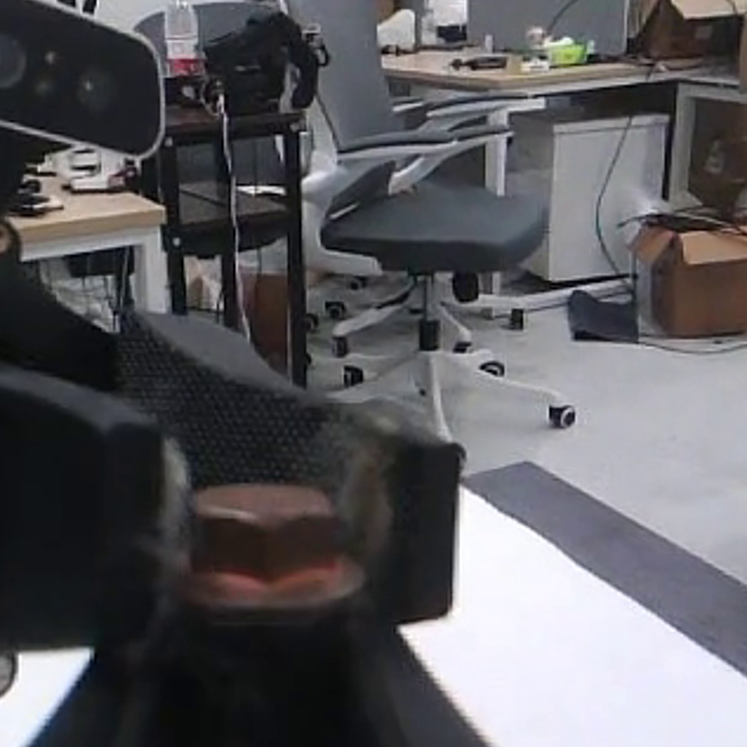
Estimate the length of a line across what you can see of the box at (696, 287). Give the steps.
Real size ~ 30.9 cm
Opposite edges: (692, 335), (701, 232)
Size in the image = sqrt((701 - 692)**2 + (335 - 232)**2) = 103 px
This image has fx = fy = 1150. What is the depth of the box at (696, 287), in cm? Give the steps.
Distance from the camera = focal length * real size / size in the image = 1150 * 30.9 / 103 = 345.0 cm
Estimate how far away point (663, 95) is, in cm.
365.3
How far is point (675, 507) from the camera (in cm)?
245.2
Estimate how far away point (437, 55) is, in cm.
384.4
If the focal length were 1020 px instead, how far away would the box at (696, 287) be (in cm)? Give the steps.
Distance from the camera = focal length * real size / size in the image = 1020 * 30.9 / 103 = 306.0 cm
